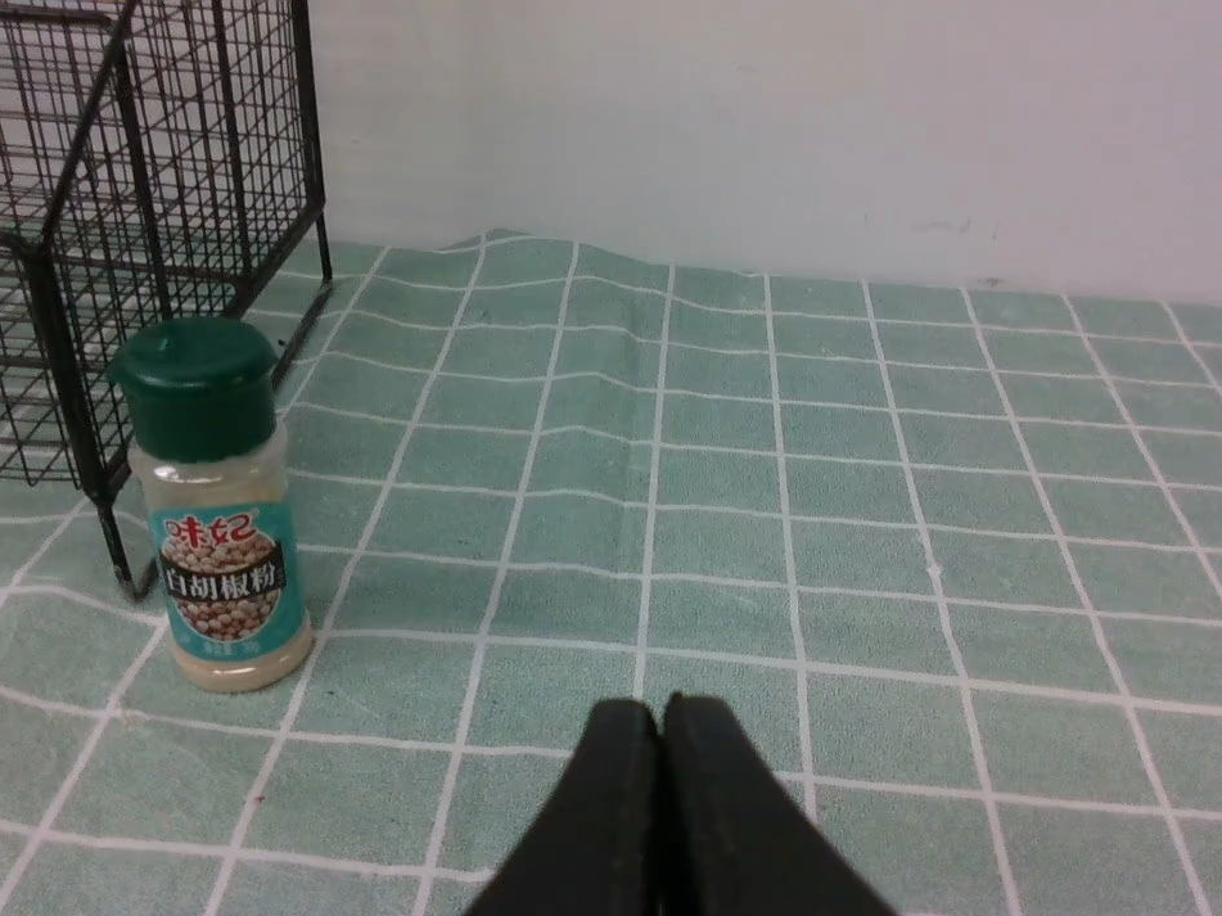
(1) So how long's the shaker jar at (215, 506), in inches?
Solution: 4.2 in
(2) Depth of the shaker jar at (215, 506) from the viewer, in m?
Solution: 0.301 m
